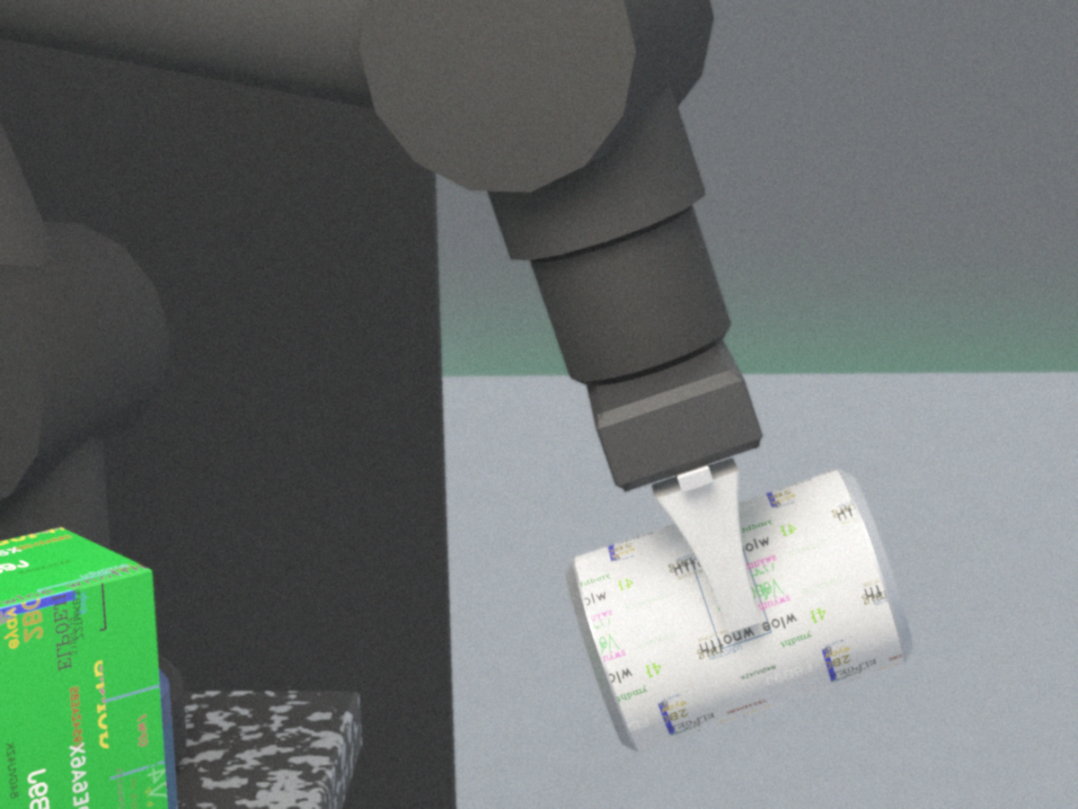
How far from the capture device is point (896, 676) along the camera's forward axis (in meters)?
3.606

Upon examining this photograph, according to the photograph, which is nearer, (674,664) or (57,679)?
(57,679)

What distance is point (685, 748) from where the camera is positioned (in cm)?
335.9

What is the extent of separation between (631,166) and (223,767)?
13.14 inches

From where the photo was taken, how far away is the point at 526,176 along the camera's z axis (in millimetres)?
780

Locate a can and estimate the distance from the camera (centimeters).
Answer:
[684, 635], 82.9 centimeters

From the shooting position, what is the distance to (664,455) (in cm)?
78.7

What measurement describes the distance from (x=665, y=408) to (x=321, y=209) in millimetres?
545

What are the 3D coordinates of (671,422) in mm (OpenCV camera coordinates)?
(44, 6, 784)

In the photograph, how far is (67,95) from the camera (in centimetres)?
128.5

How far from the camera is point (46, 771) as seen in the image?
28.37 inches

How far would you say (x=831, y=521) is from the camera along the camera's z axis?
0.834m

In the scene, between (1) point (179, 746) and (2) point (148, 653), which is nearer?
(2) point (148, 653)

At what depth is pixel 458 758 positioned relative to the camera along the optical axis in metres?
3.342

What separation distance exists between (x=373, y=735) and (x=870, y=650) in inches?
23.05

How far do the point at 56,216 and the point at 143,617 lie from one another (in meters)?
0.612

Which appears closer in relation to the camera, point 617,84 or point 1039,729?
point 617,84

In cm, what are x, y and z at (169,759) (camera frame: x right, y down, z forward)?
(-13.0, 12.5, 83.7)
